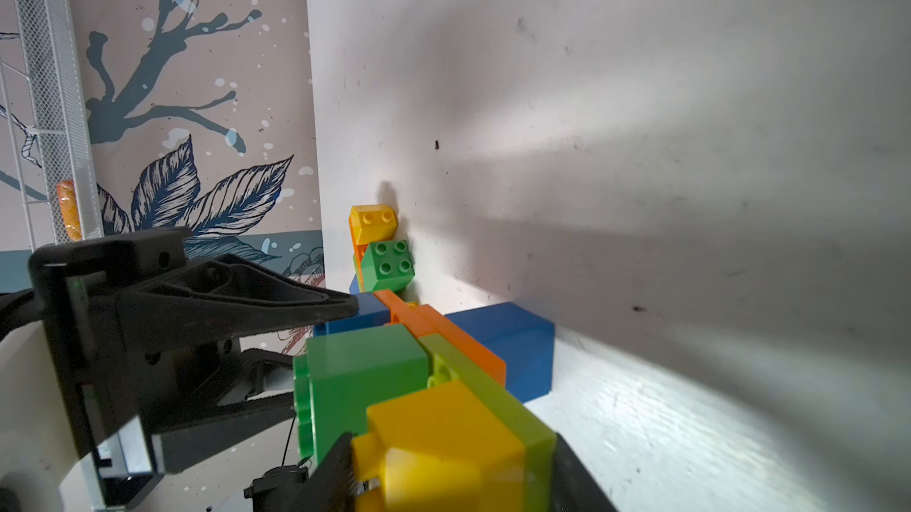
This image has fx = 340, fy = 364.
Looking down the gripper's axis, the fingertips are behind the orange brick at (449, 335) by 37 mm.
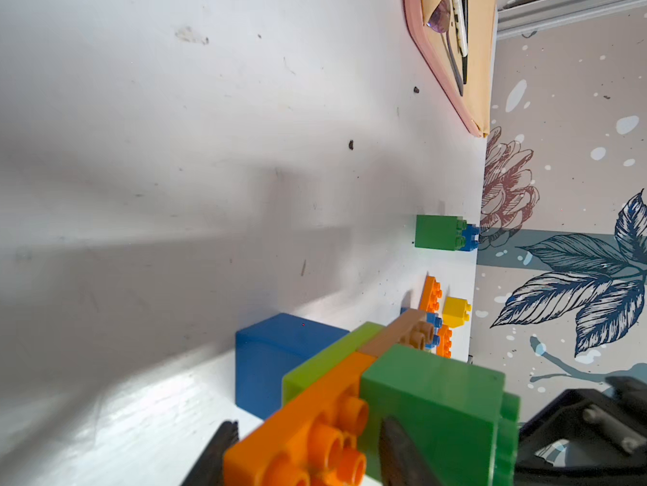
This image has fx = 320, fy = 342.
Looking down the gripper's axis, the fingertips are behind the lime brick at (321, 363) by 19 mm.
